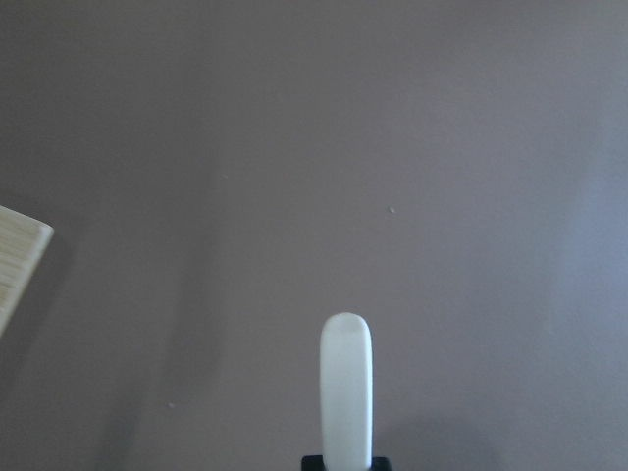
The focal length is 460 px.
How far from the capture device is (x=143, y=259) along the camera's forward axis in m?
0.250

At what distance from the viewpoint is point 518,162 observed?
0.318 metres

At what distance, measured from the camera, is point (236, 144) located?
265 millimetres

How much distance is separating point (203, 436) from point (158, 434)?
25 mm

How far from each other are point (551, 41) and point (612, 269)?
0.173 m

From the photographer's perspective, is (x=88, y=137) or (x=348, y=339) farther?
(x=88, y=137)

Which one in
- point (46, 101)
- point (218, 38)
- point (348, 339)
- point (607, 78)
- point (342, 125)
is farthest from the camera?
point (607, 78)

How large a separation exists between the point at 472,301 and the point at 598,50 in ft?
0.699

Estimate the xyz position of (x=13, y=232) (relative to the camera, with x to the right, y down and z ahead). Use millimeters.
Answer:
(-146, -3, 220)

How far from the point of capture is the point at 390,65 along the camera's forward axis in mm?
292

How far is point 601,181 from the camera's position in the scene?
33.7 centimetres

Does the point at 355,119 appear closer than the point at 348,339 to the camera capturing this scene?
No

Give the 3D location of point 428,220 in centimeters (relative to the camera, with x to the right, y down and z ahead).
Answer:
(7.4, -1.2, 29.8)

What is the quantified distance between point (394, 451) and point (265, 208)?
0.174 meters

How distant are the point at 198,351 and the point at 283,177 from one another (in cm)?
11.2

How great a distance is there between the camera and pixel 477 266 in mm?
308

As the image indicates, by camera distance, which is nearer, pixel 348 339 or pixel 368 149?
pixel 348 339

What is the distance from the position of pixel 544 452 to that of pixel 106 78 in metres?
0.371

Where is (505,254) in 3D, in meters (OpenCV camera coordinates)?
(0.132, 0.011, 0.314)

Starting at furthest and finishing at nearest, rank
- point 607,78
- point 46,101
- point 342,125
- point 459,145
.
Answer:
point 607,78 > point 459,145 > point 342,125 > point 46,101

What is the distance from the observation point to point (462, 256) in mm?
305

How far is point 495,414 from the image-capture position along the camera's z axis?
31.0cm

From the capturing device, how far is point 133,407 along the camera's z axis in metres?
0.248
